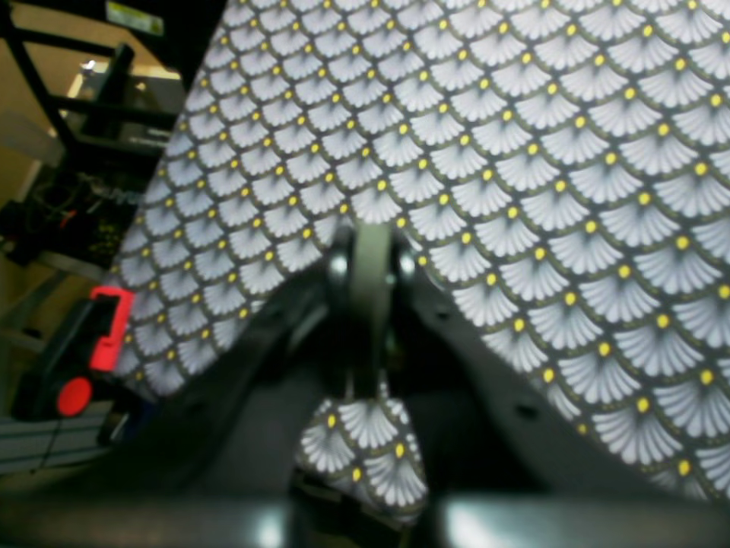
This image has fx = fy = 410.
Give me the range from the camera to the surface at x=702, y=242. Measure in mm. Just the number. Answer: 198
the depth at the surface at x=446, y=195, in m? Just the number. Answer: 0.244
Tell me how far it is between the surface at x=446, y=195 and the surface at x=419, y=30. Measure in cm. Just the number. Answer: 12.7
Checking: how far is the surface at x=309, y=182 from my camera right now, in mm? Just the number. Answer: 275
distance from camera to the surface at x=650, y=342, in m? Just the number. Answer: 0.193
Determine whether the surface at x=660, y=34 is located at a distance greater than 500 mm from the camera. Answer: no
